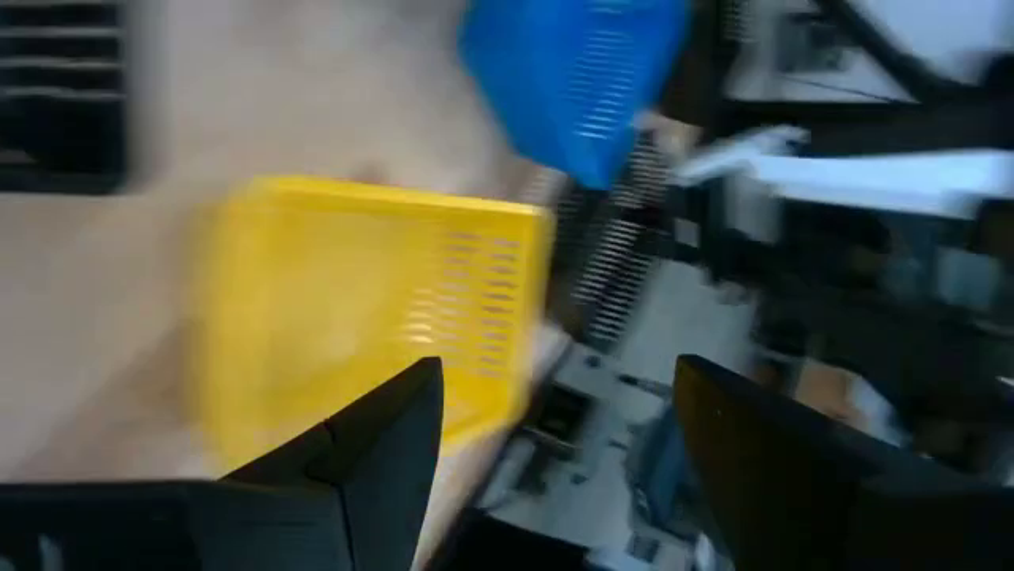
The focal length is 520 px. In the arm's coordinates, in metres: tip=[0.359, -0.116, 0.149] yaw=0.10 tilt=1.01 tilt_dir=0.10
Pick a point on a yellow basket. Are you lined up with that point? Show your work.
Yellow basket: at (368, 276)
Where the gripper would land if lowered vertically: (196, 270)
Gap right in the image ≈ 0.074 m
Gap up in the image ≈ -0.024 m
Image right, in the arm's axes = (cos(yaw), sin(yaw)) = (cos(0.10), sin(0.10)) = (0.995, 0.100)
Image up, in the arm's axes = (-sin(yaw), cos(yaw)) = (-0.100, 0.995)
Move = gap right * image right + gap up * image up = 0.074 * (0.995, 0.100) + (-0.024) * (-0.100, 0.995) = (0.076, -0.016) m
New position = tip + move = (0.359, -0.116) + (0.076, -0.016) = (0.435, -0.132) m
Distance to move = sqrt(0.076^2 + (-0.016)^2) = 0.078 m
Lined up (within 0.02 m)? 0.078 >= 0.02, so no
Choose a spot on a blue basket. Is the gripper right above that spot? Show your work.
Blue basket: at (526, 40)
Where the gripper would land if lowered vertically: (196, 270)
Gap right in the image ≈ 0.140 m
Gap up in the image ≈ 0.082 m
Image right, in the arm's axes = (cos(yaw), sin(yaw)) = (cos(0.10), sin(0.10)) = (0.995, 0.100)
Image up, in the arm's axes = (-sin(yaw), cos(yaw)) = (-0.100, 0.995)
Move = gap right * image right + gap up * image up = 0.140 * (0.995, 0.100) + 0.082 * (-0.100, 0.995) = (0.131, 0.096) m
New position = tip + move = (0.359, -0.116) + (0.131, 0.096) = (0.490, -0.020) m
Distance to move = sqrt(0.131^2 + 0.096^2) = 0.162 m
Lined up (within 0.02 m)? 0.162 >= 0.02, so no
